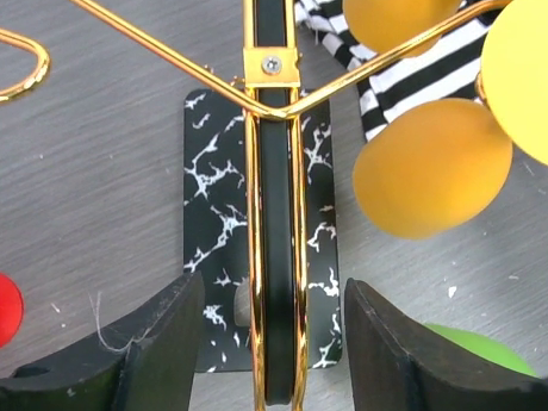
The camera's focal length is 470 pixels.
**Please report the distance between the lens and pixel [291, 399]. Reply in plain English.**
Roughly 17.4 cm from the viewpoint.

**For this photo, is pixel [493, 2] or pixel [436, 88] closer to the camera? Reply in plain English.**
Pixel [493, 2], it seems.

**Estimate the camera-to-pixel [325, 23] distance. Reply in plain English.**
47.9 cm.

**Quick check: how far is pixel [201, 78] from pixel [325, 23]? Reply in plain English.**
Looks like 34.9 cm.

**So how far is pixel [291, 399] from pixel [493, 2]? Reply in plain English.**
Around 17.6 cm.

